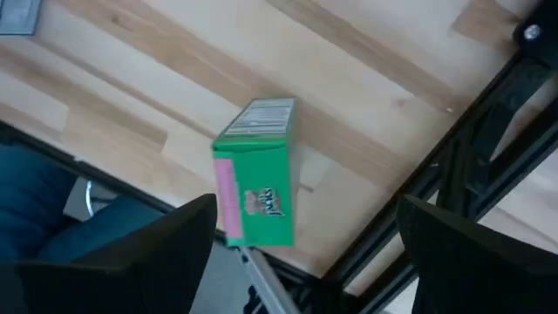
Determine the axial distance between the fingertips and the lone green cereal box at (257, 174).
0.049 m from the fingertips.
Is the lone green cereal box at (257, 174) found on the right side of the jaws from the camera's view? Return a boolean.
False
